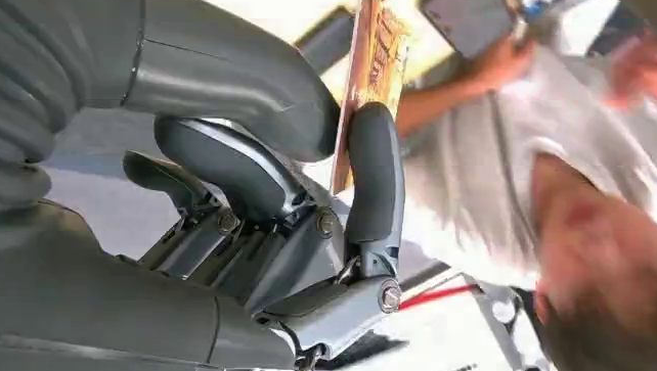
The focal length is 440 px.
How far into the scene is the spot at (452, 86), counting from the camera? Roughly 583 millimetres
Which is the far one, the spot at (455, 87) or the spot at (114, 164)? The spot at (114, 164)
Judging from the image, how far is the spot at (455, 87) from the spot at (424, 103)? Roughly 49 millimetres
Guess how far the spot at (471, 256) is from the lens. Roughly 539 millimetres
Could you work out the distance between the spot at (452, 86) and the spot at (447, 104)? Roughly 25 millimetres
